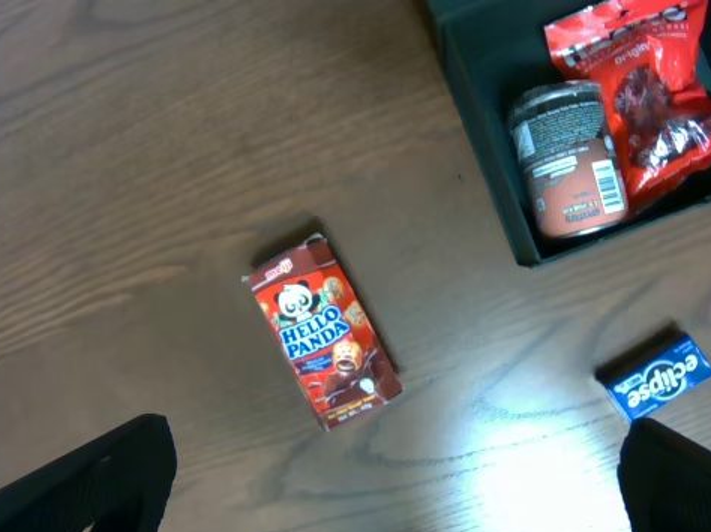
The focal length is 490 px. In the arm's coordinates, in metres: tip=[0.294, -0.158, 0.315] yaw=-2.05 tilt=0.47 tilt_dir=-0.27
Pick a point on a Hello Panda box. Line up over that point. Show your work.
Hello Panda box: pixel (333, 351)
Where the gripper would land: (429, 308)
Gap right in the picture ≈ -0.074 m
Gap up in the picture ≈ -0.032 m
Picture right, in the arm's axes = (cos(yaw), sin(yaw)) = (cos(-2.05), sin(-2.05)) = (-0.461, -0.887)
Picture up, in the arm's axes = (-sin(yaw), cos(yaw)) = (0.887, -0.461)
Move = gap right * picture right + gap up * picture up = -0.074 * (-0.461, -0.887) + (-0.032) * (0.887, -0.461) = (0.006, 0.080) m
Target = tip + move = (0.294, -0.158) + (0.006, 0.080) = (0.300, -0.078) m
Distance to move = sqrt(0.006^2 + 0.080^2) = 0.080 m
Already lined up (within 0.02 m)? 0.080 >= 0.02, so no
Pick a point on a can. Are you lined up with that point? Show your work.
Can: pixel (557, 117)
Where the gripper would land: (429, 308)
Gap right in the picture ≈ 0.089 m
Gap up in the picture ≈ 0.141 m
Picture right, in the arm's axes = (cos(yaw), sin(yaw)) = (cos(-2.05), sin(-2.05)) = (-0.461, -0.887)
Picture up, in the arm's axes = (-sin(yaw), cos(yaw)) = (0.887, -0.461)
Move = gap right * picture right + gap up * picture up = 0.089 * (-0.461, -0.887) + 0.141 * (0.887, -0.461) = (0.084, -0.144) m
Target = tip + move = (0.294, -0.158) + (0.084, -0.144) = (0.378, -0.302) m
Distance to move = sqrt(0.084^2 + (-0.144)^2) = 0.167 m
Lined up (within 0.02 m)? 0.167 >= 0.02, so no
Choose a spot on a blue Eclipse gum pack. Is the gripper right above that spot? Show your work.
Blue Eclipse gum pack: pixel (677, 369)
Where the gripper would land: (429, 308)
Gap right in the picture ≈ 0.194 m
Gap up in the picture ≈ -0.041 m
Picture right, in the arm's axes = (cos(yaw), sin(yaw)) = (cos(-2.05), sin(-2.05)) = (-0.461, -0.887)
Picture up, in the arm's axes = (-sin(yaw), cos(yaw)) = (0.887, -0.461)
Move = gap right * picture right + gap up * picture up = 0.194 * (-0.461, -0.887) + (-0.041) * (0.887, -0.461) = (-0.126, -0.153) m
Target = tip + move = (0.294, -0.158) + (-0.126, -0.153) = (0.168, -0.311) m
Distance to move = sqrt((-0.126)^2 + (-0.153)^2) = 0.198 m
Lined up (within 0.02 m)? 0.198 >= 0.02, so no
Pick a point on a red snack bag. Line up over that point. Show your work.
Red snack bag: pixel (623, 44)
Where the gripper would land: (429, 308)
Gap right in the picture ≈ 0.142 m
Gap up in the picture ≈ 0.203 m
Picture right, in the arm's axes = (cos(yaw), sin(yaw)) = (cos(-2.05), sin(-2.05)) = (-0.461, -0.887)
Picture up, in the arm's axes = (-sin(yaw), cos(yaw)) = (0.887, -0.461)
Move = gap right * picture right + gap up * picture up = 0.142 * (-0.461, -0.887) + 0.203 * (0.887, -0.461) = (0.115, -0.220) m
Target = tip + move = (0.294, -0.158) + (0.115, -0.220) = (0.409, -0.378) m
Distance to move = sqrt(0.115^2 + (-0.220)^2) = 0.248 m
Already lined up (within 0.02 m)? 0.248 >= 0.02, so no
